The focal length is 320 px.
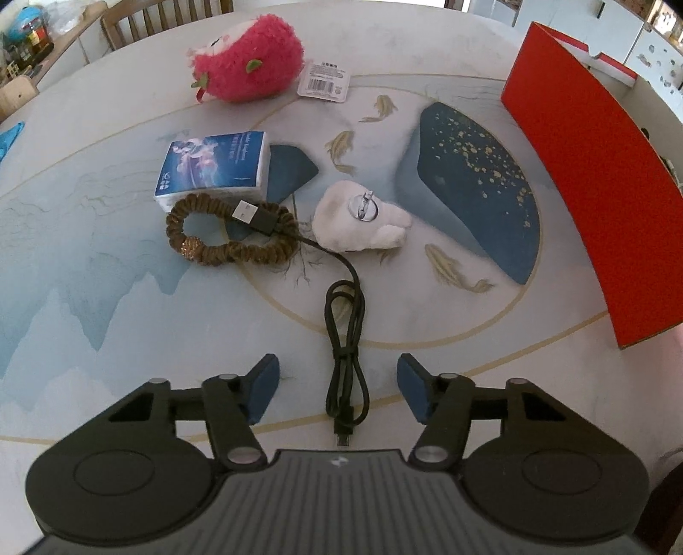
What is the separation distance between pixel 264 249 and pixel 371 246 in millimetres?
62

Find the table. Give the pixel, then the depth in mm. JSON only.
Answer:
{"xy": [106, 299], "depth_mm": 179}

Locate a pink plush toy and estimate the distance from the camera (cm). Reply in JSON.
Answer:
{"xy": [247, 58], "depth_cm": 19.2}

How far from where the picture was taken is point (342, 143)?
234mm

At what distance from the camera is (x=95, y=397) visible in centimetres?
15.3

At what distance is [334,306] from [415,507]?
14.2cm

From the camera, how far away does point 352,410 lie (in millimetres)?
157

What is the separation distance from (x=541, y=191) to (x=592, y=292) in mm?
96

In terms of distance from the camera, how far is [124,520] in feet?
0.111

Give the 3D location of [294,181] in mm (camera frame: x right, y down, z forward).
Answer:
(-31, -74, 217)

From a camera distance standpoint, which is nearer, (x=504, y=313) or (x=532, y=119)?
(x=504, y=313)

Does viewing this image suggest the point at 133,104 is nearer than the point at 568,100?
No

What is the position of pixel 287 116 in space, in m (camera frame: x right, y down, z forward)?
(-0.043, -0.146, 0.246)

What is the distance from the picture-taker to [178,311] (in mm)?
178

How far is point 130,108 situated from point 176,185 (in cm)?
20.1

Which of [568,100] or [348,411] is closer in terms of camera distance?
[348,411]

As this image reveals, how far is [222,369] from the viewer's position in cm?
16.7

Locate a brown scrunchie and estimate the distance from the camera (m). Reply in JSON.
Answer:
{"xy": [228, 232], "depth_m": 0.199}

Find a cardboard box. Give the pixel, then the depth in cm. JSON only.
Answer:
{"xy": [588, 205], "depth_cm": 19.1}

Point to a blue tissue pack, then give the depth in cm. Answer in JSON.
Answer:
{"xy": [211, 164], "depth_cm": 18.7}

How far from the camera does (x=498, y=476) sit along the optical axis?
49 mm

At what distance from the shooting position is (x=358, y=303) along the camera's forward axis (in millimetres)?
178

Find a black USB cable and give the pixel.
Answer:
(347, 337)
